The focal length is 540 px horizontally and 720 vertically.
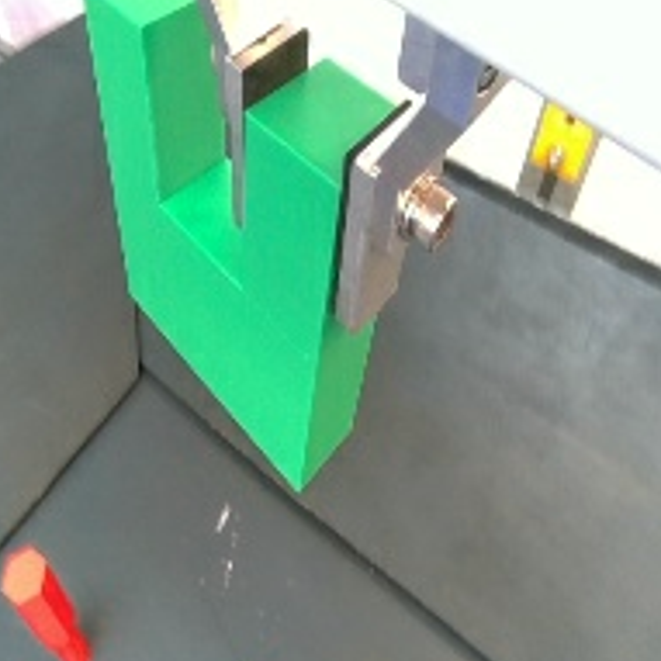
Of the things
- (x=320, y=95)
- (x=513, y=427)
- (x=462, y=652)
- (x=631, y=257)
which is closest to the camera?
(x=320, y=95)

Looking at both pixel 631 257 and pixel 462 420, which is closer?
pixel 631 257

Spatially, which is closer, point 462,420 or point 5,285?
point 462,420

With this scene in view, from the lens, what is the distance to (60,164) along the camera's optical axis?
0.403 metres

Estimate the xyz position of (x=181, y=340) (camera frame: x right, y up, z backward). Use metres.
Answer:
(-0.059, -0.003, -0.210)

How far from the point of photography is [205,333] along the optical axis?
193 mm

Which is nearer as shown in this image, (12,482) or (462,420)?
(462,420)

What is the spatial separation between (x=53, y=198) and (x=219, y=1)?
33.6 centimetres

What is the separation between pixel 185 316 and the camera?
199 mm

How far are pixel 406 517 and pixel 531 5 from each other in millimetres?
313

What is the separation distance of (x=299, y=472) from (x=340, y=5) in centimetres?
30.1

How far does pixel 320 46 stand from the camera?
0.413 meters

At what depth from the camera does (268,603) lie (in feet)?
1.186

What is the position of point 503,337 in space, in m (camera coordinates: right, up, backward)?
(0.093, -0.003, -0.304)

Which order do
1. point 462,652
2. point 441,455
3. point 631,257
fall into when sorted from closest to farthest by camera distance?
point 631,257
point 441,455
point 462,652

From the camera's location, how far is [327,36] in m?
0.410

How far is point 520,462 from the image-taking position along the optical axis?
1.015 feet

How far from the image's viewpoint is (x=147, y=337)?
440 mm

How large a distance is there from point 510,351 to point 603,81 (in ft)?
0.796

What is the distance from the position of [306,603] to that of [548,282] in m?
0.217

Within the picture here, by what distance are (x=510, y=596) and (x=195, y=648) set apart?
0.655ft

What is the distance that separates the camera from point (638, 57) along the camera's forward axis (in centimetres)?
6.8

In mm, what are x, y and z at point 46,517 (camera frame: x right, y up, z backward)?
(-208, -103, -375)
